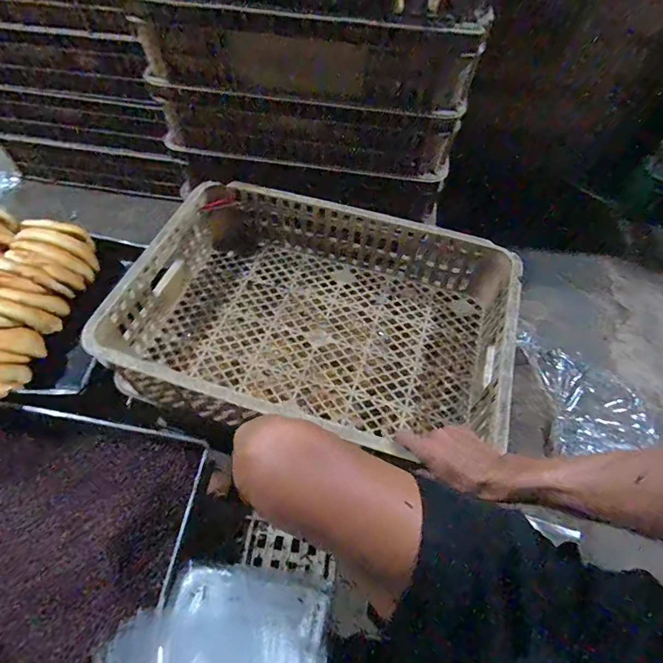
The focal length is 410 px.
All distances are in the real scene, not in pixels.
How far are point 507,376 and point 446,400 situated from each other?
14.2 centimetres

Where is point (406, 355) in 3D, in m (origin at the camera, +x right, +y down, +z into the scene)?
(0.136, 0.044, 0.743)

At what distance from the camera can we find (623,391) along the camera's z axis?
86.8cm

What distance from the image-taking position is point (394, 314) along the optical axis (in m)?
0.788

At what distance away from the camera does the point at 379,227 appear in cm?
77.7

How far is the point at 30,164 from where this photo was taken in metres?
1.149

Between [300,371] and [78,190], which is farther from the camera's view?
[78,190]

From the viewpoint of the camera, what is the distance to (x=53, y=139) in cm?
108.6

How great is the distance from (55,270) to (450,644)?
87.5 centimetres

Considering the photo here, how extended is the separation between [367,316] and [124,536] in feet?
1.680

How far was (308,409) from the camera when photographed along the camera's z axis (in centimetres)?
68.0

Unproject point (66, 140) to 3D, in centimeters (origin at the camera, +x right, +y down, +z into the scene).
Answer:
(-69.5, -50.3, 108.0)

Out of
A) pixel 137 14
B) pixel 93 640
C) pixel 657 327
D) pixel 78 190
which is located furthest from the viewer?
pixel 78 190

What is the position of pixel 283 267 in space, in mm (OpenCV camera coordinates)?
(-100, -132, 851)

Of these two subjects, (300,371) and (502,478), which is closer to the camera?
(502,478)

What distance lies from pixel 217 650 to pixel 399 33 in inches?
33.64

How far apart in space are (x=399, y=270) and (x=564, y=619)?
60.8cm

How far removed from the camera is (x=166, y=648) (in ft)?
1.305

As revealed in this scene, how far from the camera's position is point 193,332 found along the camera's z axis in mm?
759

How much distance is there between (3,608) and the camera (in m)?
0.402

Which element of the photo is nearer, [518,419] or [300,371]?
[300,371]

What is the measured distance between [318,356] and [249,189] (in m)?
0.348

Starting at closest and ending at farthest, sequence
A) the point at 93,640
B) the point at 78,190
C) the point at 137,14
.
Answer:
the point at 93,640 < the point at 137,14 < the point at 78,190
